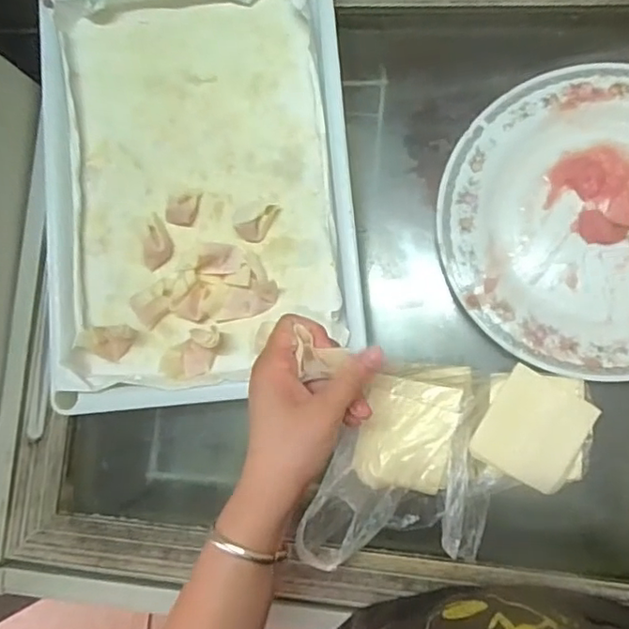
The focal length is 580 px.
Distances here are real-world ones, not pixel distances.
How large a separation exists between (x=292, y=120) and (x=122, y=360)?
10.08 inches

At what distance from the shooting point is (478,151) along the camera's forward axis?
0.476 m

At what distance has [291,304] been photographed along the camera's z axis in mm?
485

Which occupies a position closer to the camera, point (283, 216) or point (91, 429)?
point (283, 216)

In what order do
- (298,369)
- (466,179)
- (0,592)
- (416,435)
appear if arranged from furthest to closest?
(0,592) > (466,179) > (416,435) > (298,369)

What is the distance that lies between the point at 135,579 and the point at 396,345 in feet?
0.994

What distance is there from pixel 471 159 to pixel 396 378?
195 millimetres

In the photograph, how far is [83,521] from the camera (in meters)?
0.523

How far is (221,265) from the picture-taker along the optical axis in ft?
1.645

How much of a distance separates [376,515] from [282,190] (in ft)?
0.910

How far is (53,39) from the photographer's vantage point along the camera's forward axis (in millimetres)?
540

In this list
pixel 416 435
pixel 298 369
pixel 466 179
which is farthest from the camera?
pixel 466 179

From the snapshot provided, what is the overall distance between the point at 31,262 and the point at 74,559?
0.272 metres

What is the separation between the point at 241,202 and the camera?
0.509 m

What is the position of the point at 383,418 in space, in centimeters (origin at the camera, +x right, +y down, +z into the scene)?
(5.3, 7.8, 43.7)

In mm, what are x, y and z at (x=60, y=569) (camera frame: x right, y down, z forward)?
(-226, 228, 534)

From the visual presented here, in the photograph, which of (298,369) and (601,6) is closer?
(298,369)

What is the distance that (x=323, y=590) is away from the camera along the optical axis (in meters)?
0.478

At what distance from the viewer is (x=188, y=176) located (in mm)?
516

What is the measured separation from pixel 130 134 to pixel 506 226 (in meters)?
0.343

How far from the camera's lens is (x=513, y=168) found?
0.471 m

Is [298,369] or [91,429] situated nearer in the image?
[298,369]

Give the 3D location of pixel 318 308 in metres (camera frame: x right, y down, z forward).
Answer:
(0.004, -0.005, 0.481)
